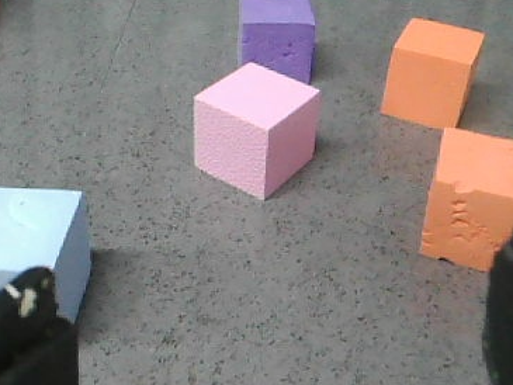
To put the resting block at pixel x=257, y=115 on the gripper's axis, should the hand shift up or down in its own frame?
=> down
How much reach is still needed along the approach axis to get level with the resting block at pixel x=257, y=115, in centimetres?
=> 31.3 cm
